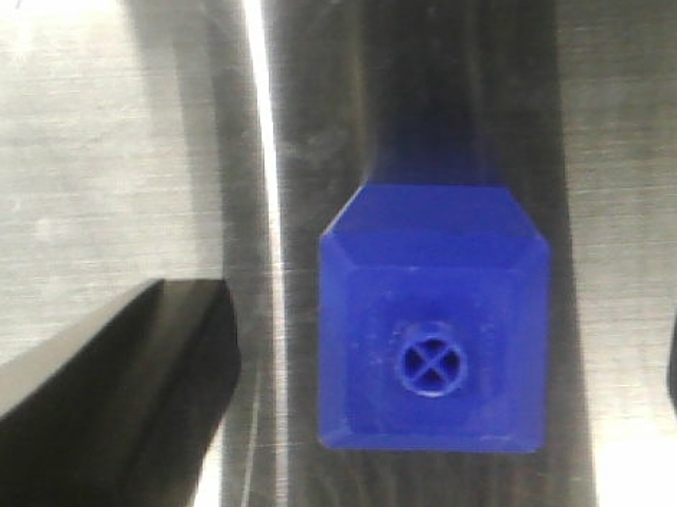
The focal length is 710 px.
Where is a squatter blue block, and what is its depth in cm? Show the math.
Location: (434, 270)
Opposite edges: (321, 316), (546, 320)
Size in pixels = sqrt((546 - 321)**2 + (320 - 316)**2) = 225 px
Actual size ~ 4.6 cm
Depth = focal length * actual size / size in pixels = 710 * 4.6 / 225 = 14.5 cm
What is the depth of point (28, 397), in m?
0.077
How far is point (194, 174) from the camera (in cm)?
20.7
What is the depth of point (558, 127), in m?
0.207
